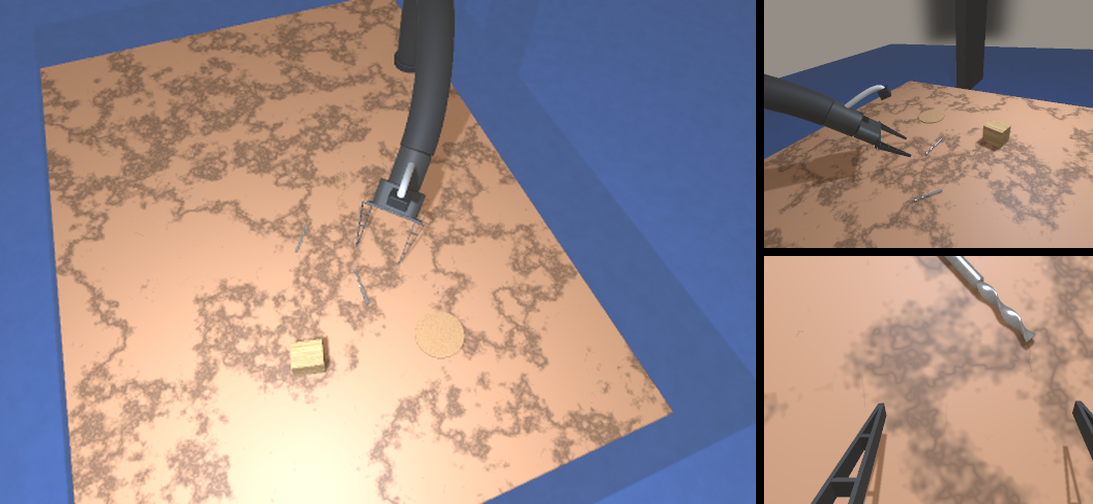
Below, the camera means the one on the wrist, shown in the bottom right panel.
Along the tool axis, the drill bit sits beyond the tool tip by 6.6 cm.
